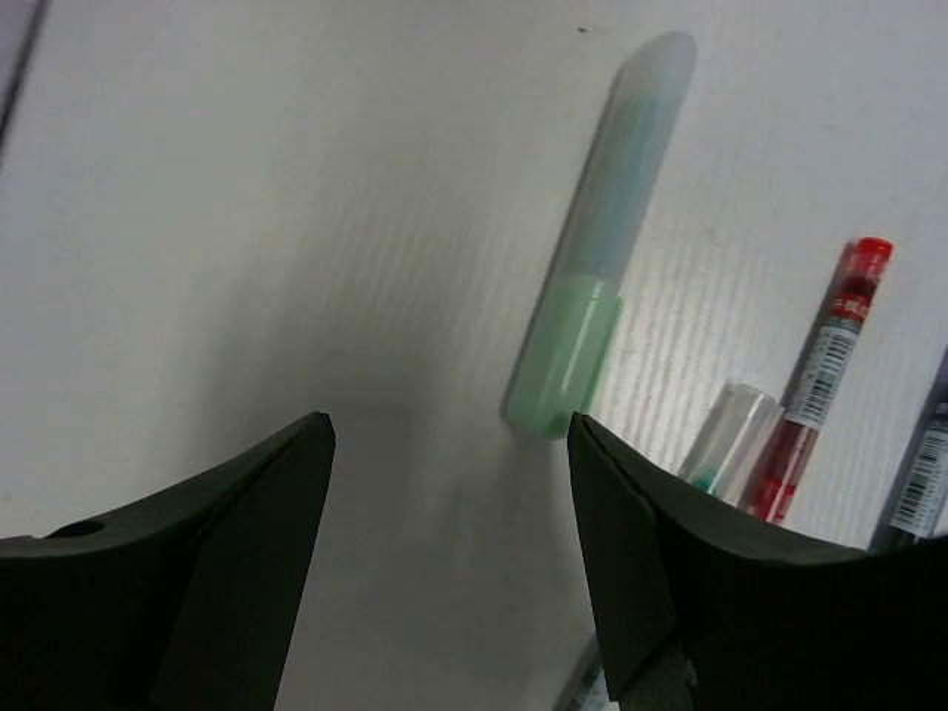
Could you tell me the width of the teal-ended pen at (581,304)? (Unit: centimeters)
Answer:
2 centimeters
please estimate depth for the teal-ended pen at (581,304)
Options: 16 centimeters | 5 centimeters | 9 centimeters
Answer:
16 centimeters
